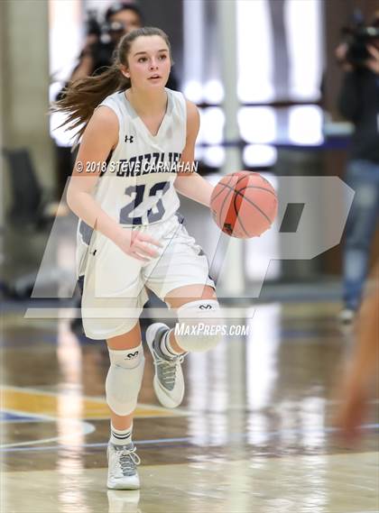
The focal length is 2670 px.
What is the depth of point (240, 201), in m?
10.789
